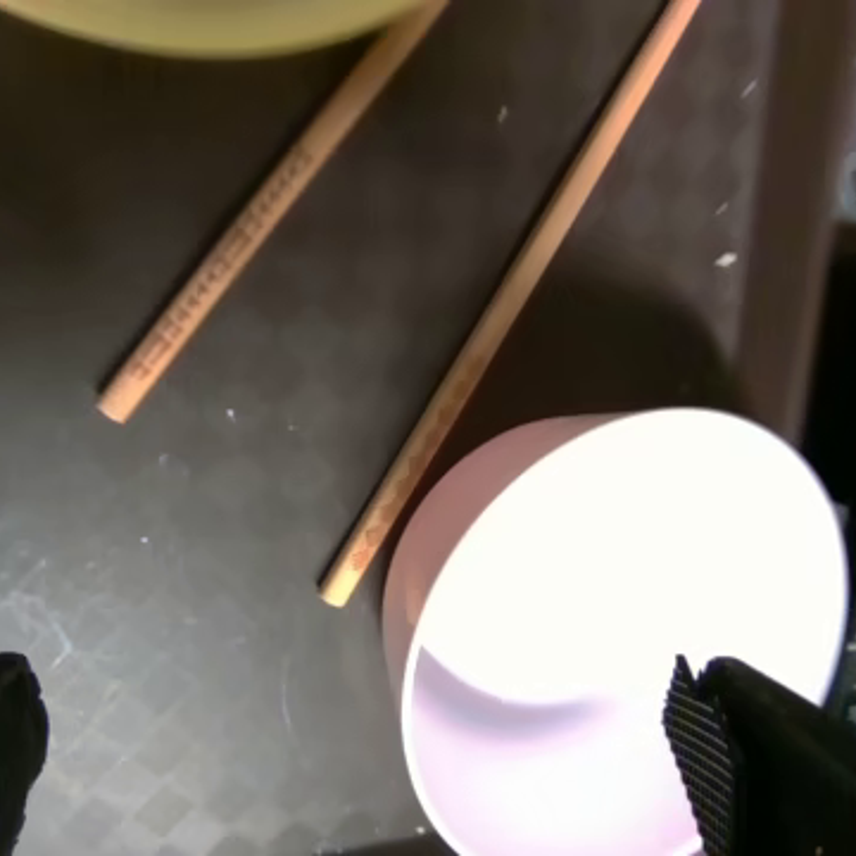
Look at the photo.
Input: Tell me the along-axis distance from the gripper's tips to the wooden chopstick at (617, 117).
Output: 14.0 centimetres
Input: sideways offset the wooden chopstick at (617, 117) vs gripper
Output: right by 6.7 centimetres
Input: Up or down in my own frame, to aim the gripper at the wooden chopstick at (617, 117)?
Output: up
